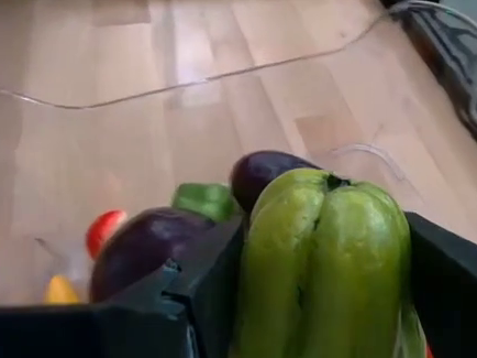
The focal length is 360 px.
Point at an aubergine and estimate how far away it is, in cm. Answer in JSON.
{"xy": [154, 238], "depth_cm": 15.7}
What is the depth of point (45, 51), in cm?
28.4
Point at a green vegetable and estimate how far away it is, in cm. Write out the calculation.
Pixel: (204, 199)
Edge pixels: (177, 189), (235, 208)
Size in the image = sqrt((235 - 177)^2 + (208 - 189)^2) = 61 px
True size: about 3.5 cm
Depth = focal length * true size / size in the image = 360 * 3.5 / 61 = 20.7 cm
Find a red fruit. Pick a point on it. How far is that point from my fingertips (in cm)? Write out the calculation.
Where the fingertips would meet: at (318, 236), depth: about 10.9 cm
Red fruit: at (107, 223), depth: about 19.4 cm
Ahead = object depth - fingertip depth = 19.4 - 10.9 = 8.5 cm
Right of the fingertips: about -10.7 cm
Down from the fingertips: about 0.7 cm
Distance = sqrt(ahead^2 + right^2 + down^2) = sqrt(8.5^2 + (-10.7)^2 + 0.7^2) = 13.7 cm
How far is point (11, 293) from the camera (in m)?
0.184
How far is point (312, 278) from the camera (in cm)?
8.3
